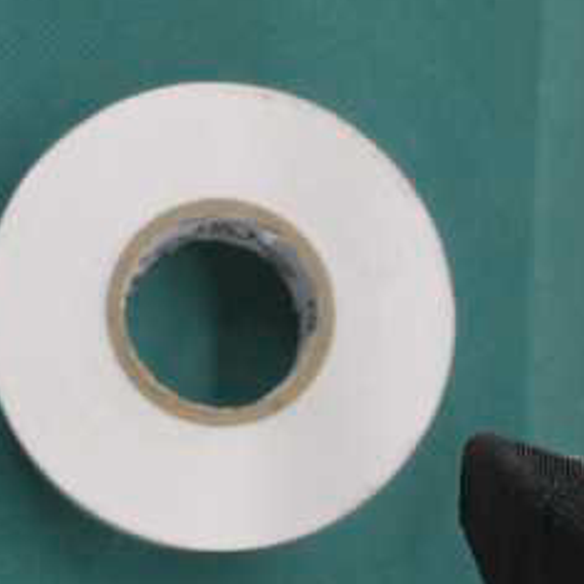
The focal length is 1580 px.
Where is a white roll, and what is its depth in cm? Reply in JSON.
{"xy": [246, 167], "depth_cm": 25.6}
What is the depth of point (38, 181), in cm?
25.2
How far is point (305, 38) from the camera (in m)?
0.278
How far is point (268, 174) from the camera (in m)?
0.256
